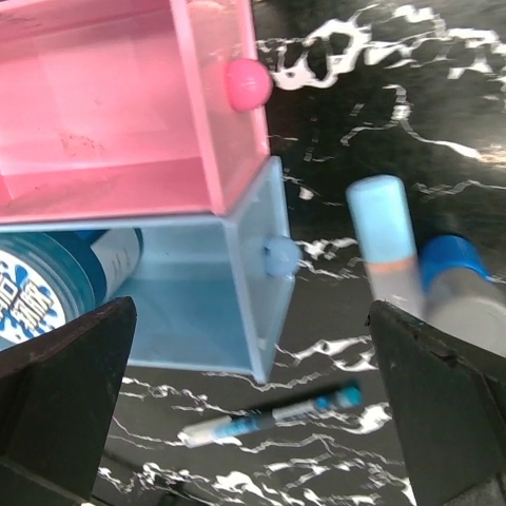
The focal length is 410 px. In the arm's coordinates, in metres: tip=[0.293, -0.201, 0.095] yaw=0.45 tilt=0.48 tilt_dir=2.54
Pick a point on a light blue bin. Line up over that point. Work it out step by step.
Light blue bin: at (211, 285)
Going straight down, the gripper lands at: (263, 289)
Error right in the picture ~ -0.043 m
Error up in the picture ~ -0.035 m
Picture right, in the arm's axes = (cos(yaw), sin(yaw)) = (cos(0.45), sin(0.45)) = (0.900, 0.435)
Picture up, in the arm's axes = (-sin(yaw), cos(yaw)) = (-0.435, 0.900)
Move = error right * picture right + error up * picture up = -0.043 * (0.900, 0.435) + (-0.035) * (-0.435, 0.900) = (-0.023, -0.050) m
Goal = tip + move = (0.293, -0.201) + (-0.023, -0.050) = (0.270, -0.251) m
Distance to move = sqrt((-0.023)**2 + (-0.050)**2) = 0.055 m
Lined up already (within 0.02 m)? 0.055 >= 0.02, so no
